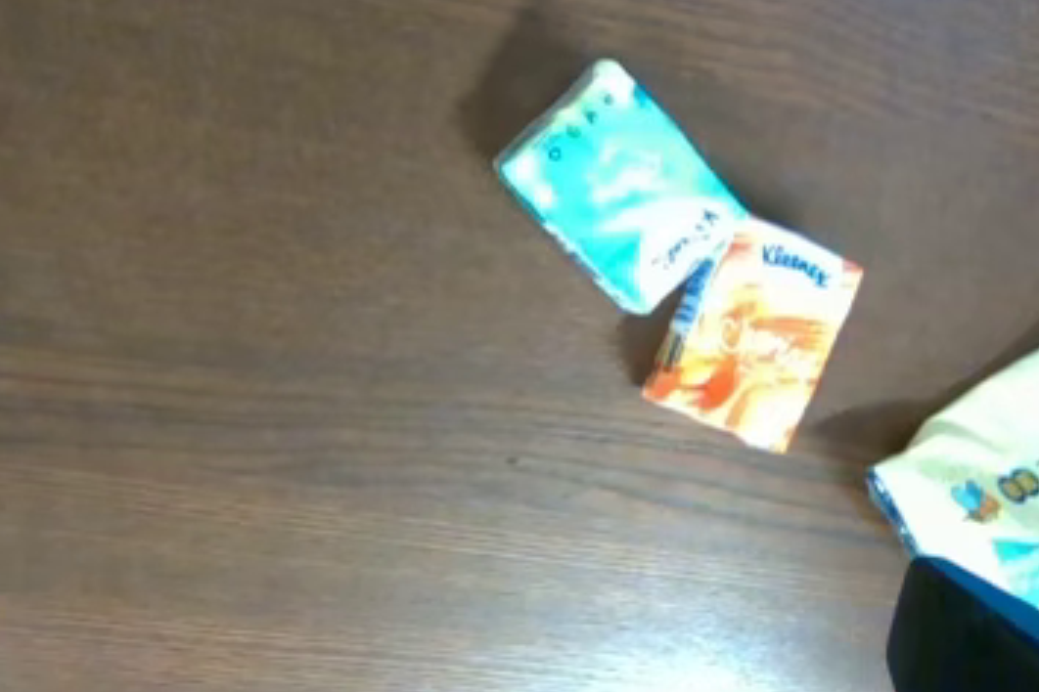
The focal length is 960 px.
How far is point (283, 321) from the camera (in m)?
0.332
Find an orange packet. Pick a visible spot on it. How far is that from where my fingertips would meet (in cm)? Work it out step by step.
Where the fingertips would meet: pixel (421, 618), depth ≈ 9.5 cm
Orange packet: pixel (764, 309), depth ≈ 34.3 cm
Ahead = object depth − fingertip depth = 34.3 − 9.5 = 24.8 cm
Right of the fingertips ≈ 12.1 cm
Down from the fingertips ≈ -2.4 cm
Distance = √(ahead² + right² + down²) = √(24.8² + 12.1² + (-2.4)²) = 27.7 cm
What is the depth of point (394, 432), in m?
0.344
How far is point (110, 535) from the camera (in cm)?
32.4
